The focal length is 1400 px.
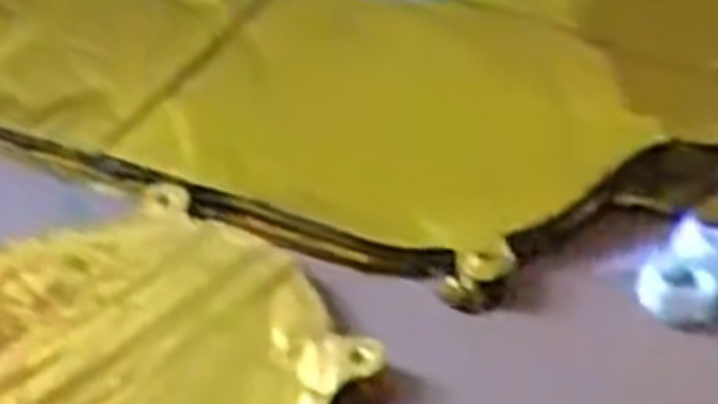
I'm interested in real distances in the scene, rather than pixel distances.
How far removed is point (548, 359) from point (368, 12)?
0.205 meters

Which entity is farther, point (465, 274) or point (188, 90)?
point (188, 90)

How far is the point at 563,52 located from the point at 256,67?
4.71 inches

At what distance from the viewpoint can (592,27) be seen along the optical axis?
553mm

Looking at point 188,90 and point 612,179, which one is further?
point 188,90

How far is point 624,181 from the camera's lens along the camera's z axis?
47.6 centimetres

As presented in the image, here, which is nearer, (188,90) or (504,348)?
(504,348)

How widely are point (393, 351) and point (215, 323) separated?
5.8 centimetres

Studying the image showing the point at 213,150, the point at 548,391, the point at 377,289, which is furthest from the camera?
the point at 213,150

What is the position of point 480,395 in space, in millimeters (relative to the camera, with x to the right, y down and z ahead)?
(36, 58, 418)

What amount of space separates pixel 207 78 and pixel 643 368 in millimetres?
222

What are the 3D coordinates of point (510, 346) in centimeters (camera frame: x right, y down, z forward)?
(4.7, 4.5, 43.2)

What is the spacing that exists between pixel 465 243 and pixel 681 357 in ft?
0.261

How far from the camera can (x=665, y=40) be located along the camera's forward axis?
0.538m

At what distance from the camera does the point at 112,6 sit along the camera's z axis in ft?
2.006

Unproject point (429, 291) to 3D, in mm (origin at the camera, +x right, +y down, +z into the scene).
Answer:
(23, 29, 456)

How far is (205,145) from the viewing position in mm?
520

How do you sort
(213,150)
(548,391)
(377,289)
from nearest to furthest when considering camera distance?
1. (548,391)
2. (377,289)
3. (213,150)

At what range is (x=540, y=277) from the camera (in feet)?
1.487

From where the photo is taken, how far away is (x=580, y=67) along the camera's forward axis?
0.535 m

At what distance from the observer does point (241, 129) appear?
523 millimetres

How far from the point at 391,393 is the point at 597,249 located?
0.089 meters

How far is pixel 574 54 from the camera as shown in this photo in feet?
1.776
